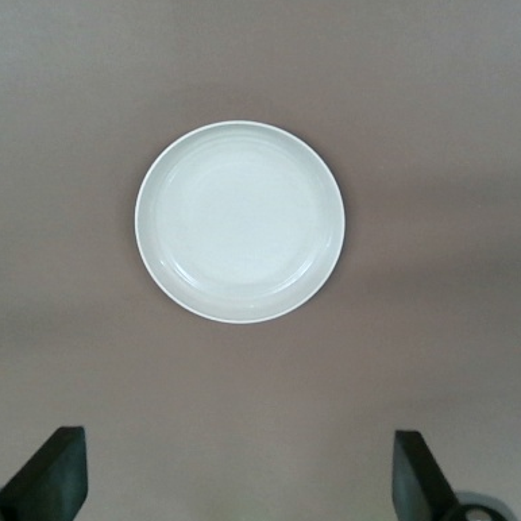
how do i move the hand so it points straight at the beige plate at (239, 222), left/right and up/down
(A) left by 2.4 cm; up by 4.8 cm
(B) right by 2.4 cm; down by 4.8 cm
(C) right by 2.4 cm; up by 4.8 cm
(D) left by 2.4 cm; down by 4.8 cm
Answer:
A
How far must the end effector move forward until its tips are level with the beige plate at (239, 222)?
(A) 75.7 cm
(B) 35.9 cm
Answer:
B
